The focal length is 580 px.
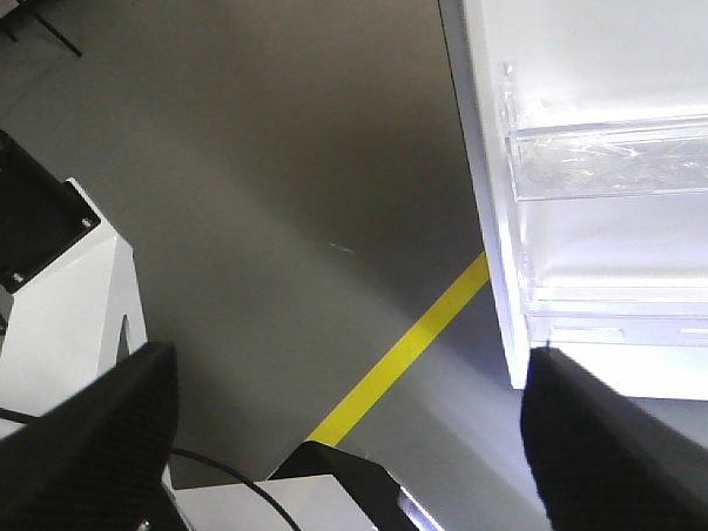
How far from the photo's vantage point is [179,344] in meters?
1.439

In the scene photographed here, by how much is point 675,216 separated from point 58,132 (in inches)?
92.68

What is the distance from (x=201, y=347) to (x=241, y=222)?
39.0 cm

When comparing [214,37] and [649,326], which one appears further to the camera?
[214,37]

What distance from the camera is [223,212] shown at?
5.536 ft

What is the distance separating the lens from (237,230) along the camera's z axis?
1.615 meters

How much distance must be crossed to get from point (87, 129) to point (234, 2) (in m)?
0.850

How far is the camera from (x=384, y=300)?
131.5 cm

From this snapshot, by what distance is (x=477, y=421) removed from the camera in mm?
1099

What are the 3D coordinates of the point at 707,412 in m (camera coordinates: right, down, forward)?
(0.614, 0.256, 1.021)

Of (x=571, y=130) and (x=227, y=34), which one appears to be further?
(x=227, y=34)

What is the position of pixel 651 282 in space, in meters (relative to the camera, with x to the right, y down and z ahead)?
(0.334, 0.019, 0.654)

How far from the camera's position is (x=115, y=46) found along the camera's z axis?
2.634m

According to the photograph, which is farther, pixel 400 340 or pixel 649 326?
pixel 400 340

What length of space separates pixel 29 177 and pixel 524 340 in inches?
25.28

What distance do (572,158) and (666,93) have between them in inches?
3.92

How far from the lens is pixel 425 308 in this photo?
1.269m

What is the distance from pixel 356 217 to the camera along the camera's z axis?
149.5 centimetres

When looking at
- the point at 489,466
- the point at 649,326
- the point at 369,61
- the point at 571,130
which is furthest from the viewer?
the point at 369,61

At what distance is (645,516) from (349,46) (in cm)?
208.6

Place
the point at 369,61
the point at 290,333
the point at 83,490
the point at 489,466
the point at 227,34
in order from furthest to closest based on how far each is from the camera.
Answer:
the point at 227,34
the point at 369,61
the point at 290,333
the point at 489,466
the point at 83,490

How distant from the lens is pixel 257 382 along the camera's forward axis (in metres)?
1.297

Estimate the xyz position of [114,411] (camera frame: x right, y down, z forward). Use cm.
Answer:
(-3.7, 2.2, 9.1)
